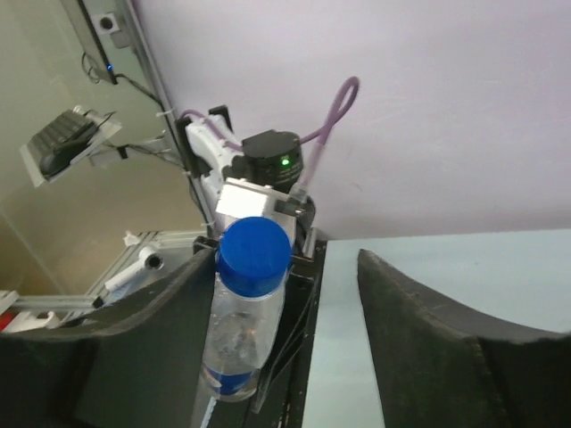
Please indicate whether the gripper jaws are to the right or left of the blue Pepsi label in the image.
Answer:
right
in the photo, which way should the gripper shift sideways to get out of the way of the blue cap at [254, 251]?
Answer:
right
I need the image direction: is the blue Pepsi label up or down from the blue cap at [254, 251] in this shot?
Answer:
down
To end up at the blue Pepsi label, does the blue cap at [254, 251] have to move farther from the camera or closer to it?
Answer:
farther
